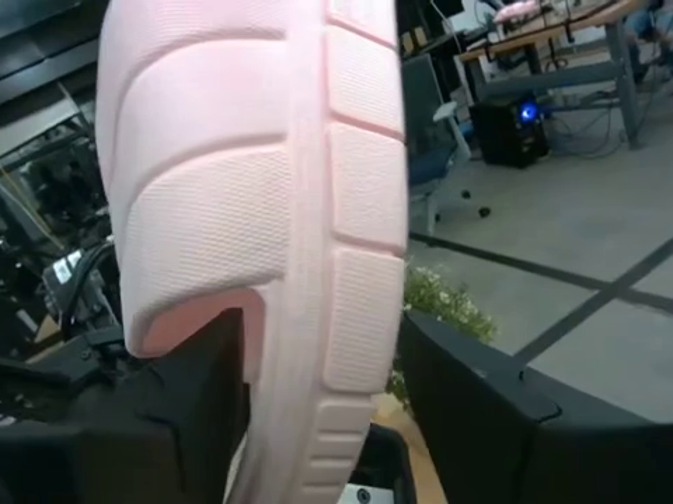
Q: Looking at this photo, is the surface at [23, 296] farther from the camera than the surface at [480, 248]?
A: no
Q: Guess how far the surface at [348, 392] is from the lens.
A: 0.09 m
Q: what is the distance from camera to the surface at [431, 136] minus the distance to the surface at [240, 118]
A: 3.18 m
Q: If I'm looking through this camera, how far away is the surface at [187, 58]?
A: 0.09 m
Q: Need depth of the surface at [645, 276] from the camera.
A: 2.11 m
